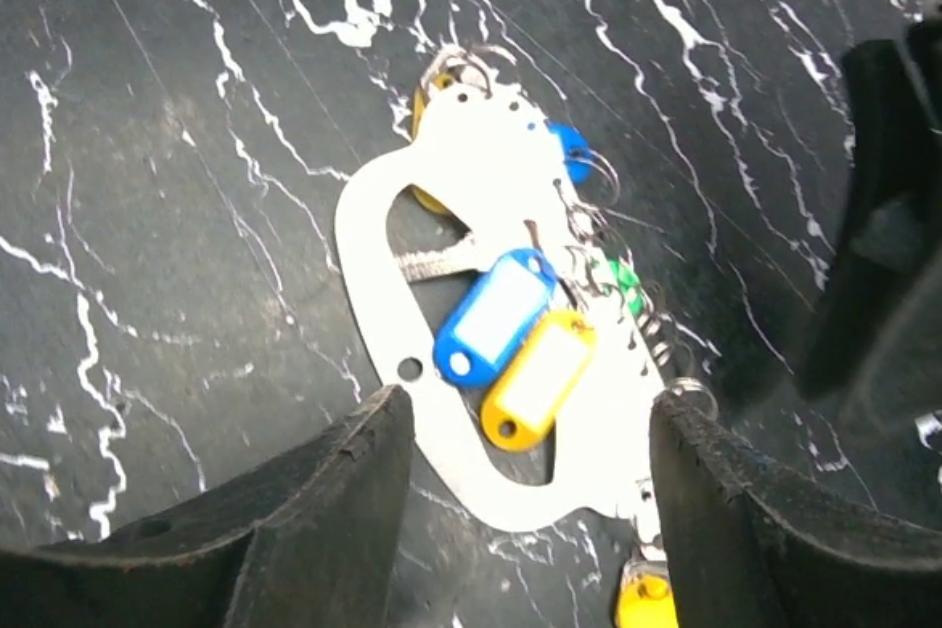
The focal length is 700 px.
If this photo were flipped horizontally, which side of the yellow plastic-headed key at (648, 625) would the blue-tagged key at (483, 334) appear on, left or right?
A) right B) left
A
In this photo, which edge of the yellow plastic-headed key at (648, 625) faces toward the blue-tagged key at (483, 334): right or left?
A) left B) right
A
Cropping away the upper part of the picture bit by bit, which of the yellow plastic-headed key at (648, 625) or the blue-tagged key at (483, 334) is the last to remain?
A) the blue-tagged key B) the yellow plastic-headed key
B
